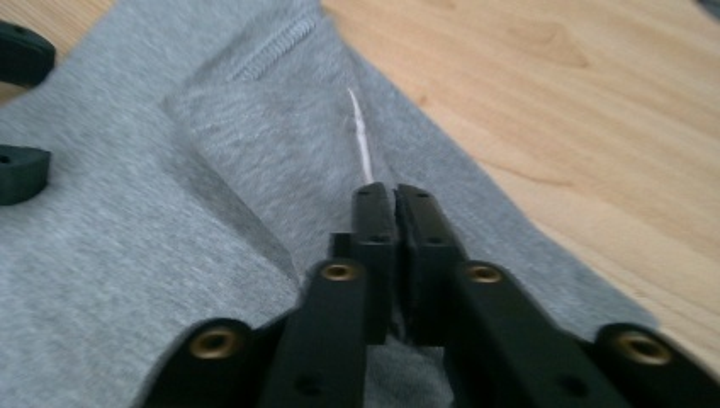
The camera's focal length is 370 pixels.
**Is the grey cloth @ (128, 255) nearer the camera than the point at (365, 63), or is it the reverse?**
The grey cloth @ (128, 255) is closer to the camera.

